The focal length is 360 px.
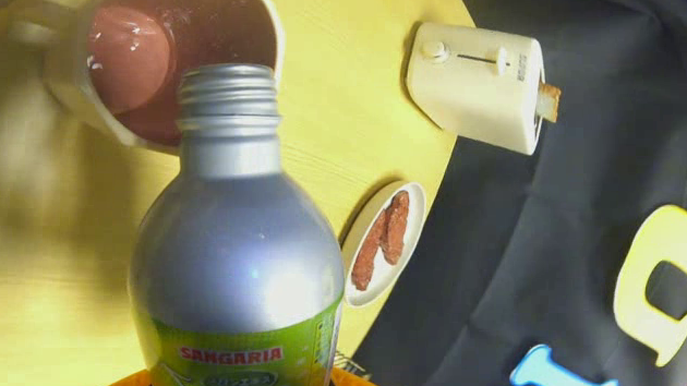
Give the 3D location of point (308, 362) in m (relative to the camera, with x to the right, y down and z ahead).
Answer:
(-0.007, 0.053, 0.089)

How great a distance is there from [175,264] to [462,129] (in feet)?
1.764

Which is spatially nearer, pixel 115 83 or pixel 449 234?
pixel 115 83

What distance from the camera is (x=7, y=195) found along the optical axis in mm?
164

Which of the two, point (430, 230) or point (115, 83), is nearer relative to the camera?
point (115, 83)

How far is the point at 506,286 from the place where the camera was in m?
0.631

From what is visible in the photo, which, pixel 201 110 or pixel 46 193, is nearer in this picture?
pixel 201 110

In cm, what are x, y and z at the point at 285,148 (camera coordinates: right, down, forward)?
(-5.6, -5.0, 34.8)

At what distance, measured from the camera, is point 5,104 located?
0.150 metres

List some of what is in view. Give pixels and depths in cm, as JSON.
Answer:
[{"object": "cream toaster", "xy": [477, 84], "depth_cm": 41.1}, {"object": "white cup", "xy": [164, 47], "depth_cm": 20.7}, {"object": "silver bottle", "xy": [236, 261], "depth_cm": 7.6}]

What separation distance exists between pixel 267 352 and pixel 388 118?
0.427m

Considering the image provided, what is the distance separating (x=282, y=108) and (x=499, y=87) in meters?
0.271

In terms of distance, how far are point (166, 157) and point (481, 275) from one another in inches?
24.37

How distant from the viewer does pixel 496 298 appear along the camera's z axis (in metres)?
0.634

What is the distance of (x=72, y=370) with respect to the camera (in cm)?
22.1

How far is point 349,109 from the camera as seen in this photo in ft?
1.326

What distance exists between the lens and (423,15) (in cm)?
48.4

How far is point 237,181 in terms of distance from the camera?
0.280ft
